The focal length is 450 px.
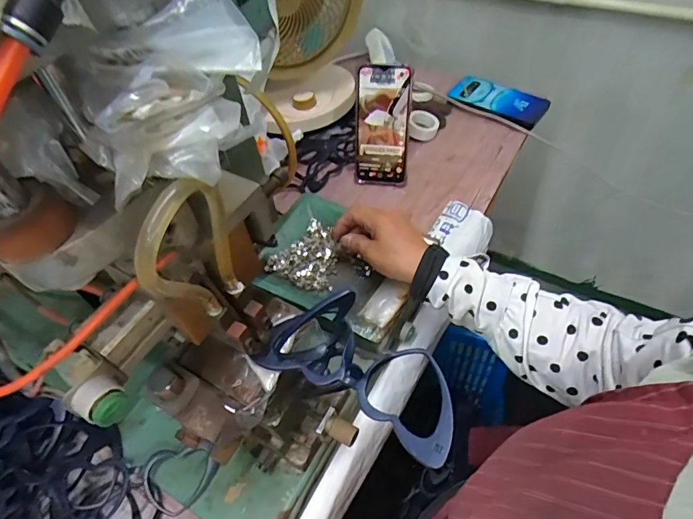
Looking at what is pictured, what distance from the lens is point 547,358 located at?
41.0cm

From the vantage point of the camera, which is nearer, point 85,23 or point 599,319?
point 85,23

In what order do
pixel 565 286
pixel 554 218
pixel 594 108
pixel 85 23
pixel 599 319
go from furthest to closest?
pixel 565 286, pixel 554 218, pixel 594 108, pixel 599 319, pixel 85 23

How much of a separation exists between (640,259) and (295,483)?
3.883 feet

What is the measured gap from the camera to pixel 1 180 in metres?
0.171

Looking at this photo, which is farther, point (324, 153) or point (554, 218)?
point (554, 218)

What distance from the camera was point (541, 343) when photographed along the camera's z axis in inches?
16.19

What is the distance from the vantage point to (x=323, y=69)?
780 millimetres

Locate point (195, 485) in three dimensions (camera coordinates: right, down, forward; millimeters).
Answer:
(-137, 206, 405)

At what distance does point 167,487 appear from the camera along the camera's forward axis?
409 mm

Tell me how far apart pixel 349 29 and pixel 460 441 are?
0.801 metres

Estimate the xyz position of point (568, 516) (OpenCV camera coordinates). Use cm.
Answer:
(11.9, 13.8, 23.9)

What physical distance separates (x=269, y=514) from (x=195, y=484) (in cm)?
7.4

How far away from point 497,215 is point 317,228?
2.604 ft

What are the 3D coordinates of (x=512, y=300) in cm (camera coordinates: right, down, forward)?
(15.6, 3.9, 42.0)

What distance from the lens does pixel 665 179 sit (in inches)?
39.00

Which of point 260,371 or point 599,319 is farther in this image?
point 599,319

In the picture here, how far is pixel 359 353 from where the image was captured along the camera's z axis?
469 mm

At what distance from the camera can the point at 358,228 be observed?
493mm

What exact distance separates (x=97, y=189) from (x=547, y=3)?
0.945m

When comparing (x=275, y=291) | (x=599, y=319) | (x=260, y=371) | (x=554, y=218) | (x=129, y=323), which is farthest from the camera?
(x=554, y=218)

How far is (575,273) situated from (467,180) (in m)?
0.850

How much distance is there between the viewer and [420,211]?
2.176 feet
